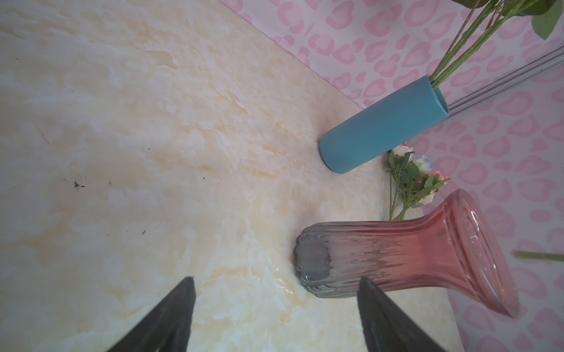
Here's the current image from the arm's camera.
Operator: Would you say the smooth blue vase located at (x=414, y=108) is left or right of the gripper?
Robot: right
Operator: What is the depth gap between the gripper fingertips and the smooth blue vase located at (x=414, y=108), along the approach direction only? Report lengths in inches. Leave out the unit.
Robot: 10.1
